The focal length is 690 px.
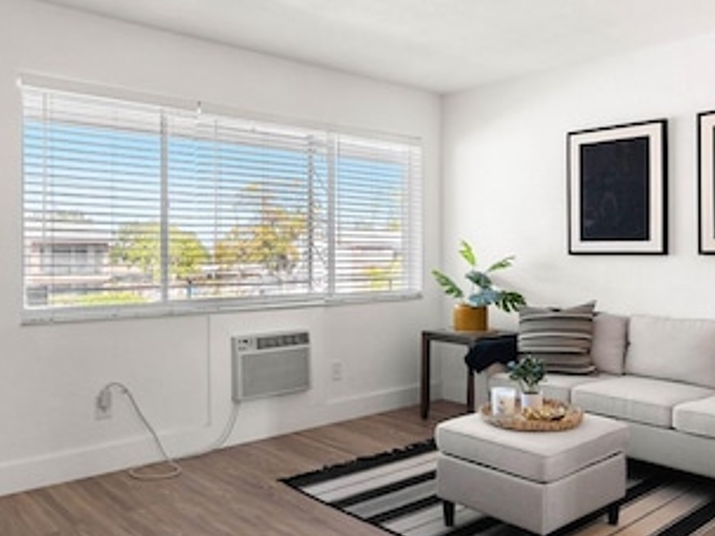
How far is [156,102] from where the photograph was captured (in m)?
4.24

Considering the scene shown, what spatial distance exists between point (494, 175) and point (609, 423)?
2688 millimetres

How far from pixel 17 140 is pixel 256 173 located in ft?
4.52

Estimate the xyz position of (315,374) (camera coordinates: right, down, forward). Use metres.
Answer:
(-0.27, 0.75, 4.88)

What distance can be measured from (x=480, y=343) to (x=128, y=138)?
249 centimetres

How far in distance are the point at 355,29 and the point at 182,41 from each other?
40.9 inches

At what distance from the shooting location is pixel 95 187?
4.06m

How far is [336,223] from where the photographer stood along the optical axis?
5098 millimetres

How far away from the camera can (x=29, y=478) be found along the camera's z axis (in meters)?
3.76

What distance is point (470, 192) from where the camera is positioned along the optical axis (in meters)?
5.47

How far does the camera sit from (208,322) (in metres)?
4.40

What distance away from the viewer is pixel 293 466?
3.99m

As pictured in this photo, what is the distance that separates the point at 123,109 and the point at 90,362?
56.5 inches

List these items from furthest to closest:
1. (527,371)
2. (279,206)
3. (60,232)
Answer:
(279,206) > (60,232) > (527,371)

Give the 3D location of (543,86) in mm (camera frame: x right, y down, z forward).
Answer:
(1374, -1317, 4923)

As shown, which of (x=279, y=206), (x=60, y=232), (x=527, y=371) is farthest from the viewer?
(x=279, y=206)

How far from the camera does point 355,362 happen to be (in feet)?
16.8

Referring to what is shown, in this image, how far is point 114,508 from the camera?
11.2 ft

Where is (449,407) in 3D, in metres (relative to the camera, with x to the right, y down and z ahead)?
(0.74, 1.10, 5.30)

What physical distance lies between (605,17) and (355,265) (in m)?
2.44

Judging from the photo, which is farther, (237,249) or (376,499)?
(237,249)

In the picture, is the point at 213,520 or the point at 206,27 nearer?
the point at 213,520

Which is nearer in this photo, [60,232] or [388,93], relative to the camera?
[60,232]
